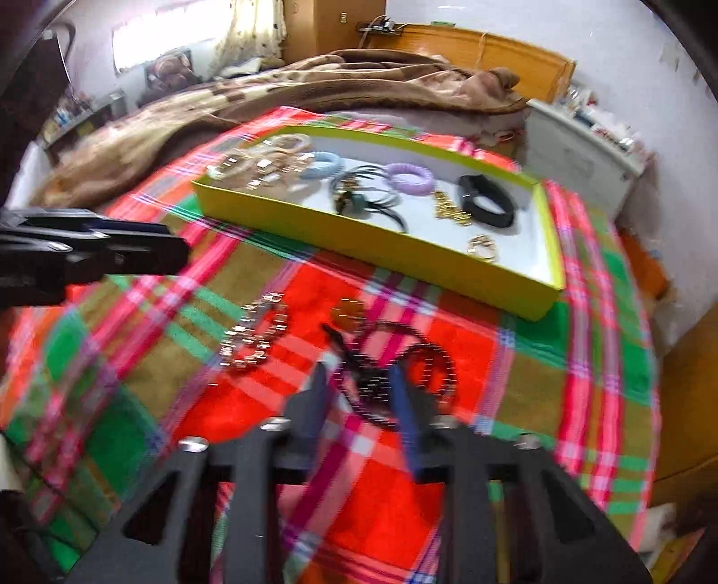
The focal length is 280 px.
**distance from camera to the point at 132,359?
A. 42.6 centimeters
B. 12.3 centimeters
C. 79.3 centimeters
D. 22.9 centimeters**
B. 12.3 centimeters

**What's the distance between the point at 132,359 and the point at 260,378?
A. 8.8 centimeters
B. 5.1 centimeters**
A. 8.8 centimeters

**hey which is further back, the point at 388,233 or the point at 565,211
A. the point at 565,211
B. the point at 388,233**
A. the point at 565,211

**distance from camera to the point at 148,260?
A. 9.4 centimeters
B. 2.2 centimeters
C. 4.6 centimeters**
A. 9.4 centimeters

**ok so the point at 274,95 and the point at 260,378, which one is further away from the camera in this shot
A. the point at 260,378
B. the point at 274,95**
B. the point at 274,95

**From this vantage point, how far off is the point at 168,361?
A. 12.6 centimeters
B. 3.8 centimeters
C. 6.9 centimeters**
A. 12.6 centimeters

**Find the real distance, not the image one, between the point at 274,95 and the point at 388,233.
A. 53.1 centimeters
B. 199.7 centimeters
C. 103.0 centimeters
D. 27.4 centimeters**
A. 53.1 centimeters

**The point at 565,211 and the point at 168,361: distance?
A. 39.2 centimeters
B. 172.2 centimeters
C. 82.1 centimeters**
A. 39.2 centimeters

